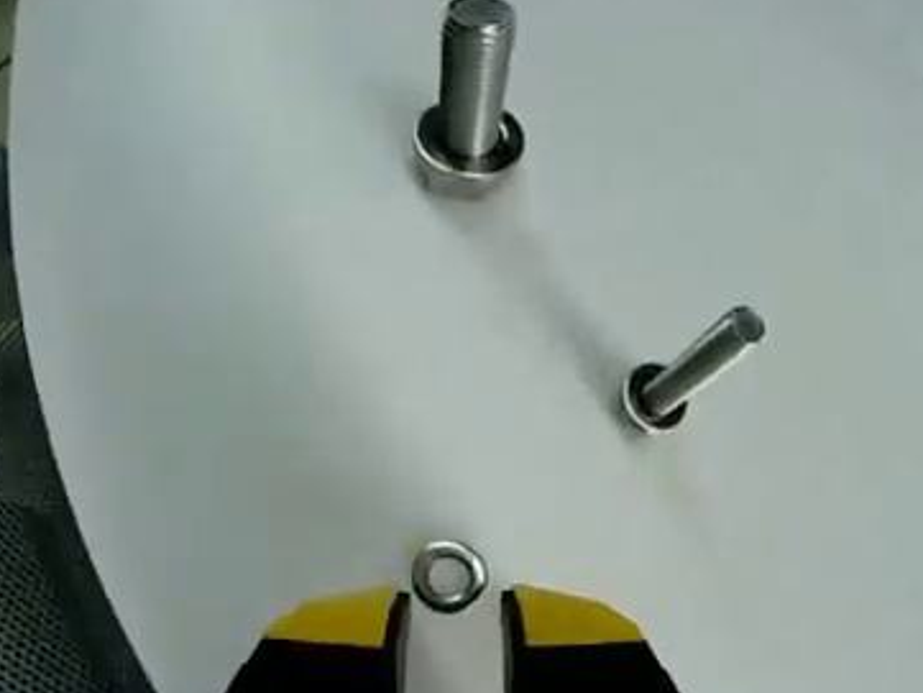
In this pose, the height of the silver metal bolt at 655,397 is 6 centimeters.
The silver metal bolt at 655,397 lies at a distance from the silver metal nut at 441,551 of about 7 centimeters.
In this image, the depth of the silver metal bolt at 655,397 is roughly 14 centimeters.
